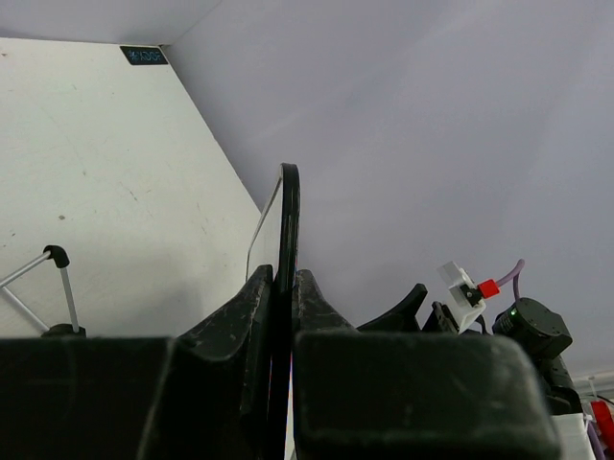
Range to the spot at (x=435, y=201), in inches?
28.7 in, roughly.

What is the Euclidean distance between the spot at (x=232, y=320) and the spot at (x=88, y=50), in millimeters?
623 mm

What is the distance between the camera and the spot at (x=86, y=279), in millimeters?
The camera is 422 mm from the spot at (x=86, y=279).

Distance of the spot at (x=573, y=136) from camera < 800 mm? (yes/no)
Yes

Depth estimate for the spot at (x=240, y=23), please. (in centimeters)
69.9 cm from the camera.

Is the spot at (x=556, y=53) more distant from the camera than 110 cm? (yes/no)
No

